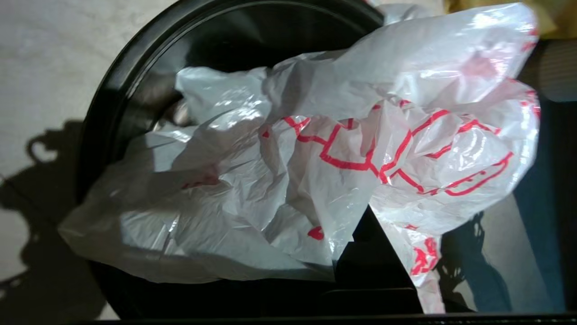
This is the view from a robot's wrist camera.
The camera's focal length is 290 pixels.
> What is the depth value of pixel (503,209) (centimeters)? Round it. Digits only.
75
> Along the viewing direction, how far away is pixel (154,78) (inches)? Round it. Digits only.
9
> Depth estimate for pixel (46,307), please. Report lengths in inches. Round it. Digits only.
14
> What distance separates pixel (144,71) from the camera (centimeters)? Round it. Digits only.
21
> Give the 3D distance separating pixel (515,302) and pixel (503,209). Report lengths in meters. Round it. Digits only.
0.28
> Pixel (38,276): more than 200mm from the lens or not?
Yes.
